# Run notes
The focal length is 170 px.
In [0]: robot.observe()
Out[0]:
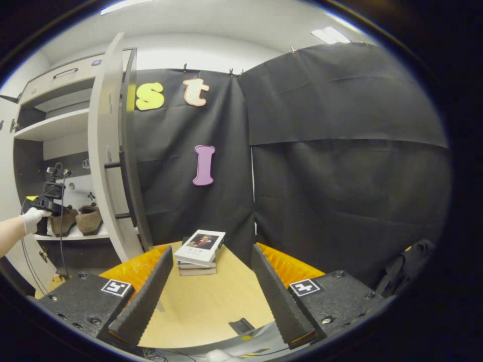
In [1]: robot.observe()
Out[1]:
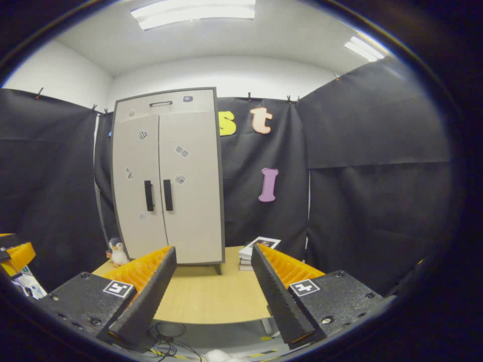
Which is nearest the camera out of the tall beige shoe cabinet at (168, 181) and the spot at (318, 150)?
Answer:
tall beige shoe cabinet at (168, 181)
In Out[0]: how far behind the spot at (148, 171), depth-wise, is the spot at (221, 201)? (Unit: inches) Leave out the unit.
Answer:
10.8
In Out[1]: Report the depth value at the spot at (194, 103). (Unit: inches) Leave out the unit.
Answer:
25.5
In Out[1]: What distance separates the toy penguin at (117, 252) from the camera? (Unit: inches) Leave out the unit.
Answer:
24.7
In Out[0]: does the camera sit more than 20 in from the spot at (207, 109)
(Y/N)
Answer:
Y
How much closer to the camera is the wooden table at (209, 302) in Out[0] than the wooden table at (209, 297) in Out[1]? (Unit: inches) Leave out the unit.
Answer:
4.1
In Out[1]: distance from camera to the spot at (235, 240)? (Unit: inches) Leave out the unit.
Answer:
50.3
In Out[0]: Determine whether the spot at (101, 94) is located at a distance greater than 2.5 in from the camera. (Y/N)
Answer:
Y
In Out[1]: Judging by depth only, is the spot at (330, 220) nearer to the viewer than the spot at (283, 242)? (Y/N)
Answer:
Y
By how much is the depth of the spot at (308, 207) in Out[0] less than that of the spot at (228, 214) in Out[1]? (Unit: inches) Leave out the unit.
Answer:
14.7
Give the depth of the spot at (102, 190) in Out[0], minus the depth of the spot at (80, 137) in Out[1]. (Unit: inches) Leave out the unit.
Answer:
-23.0
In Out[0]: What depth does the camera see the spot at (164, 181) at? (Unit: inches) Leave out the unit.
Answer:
36.9
